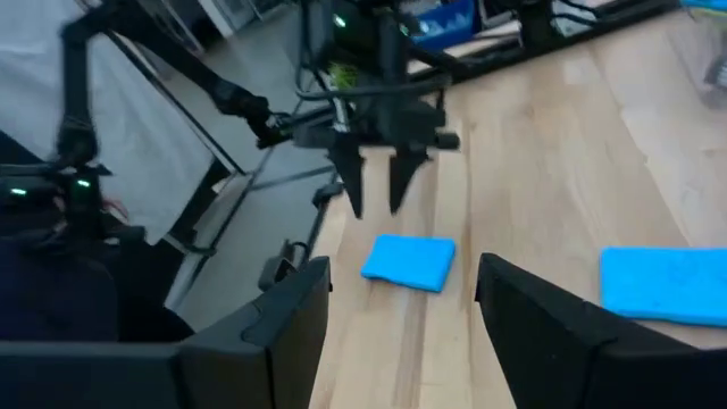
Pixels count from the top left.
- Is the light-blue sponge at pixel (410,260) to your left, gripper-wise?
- no
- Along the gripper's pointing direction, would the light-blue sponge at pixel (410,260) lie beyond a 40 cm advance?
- no
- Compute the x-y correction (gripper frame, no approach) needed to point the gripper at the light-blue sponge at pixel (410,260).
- right: 4.1 cm, down: 15.1 cm
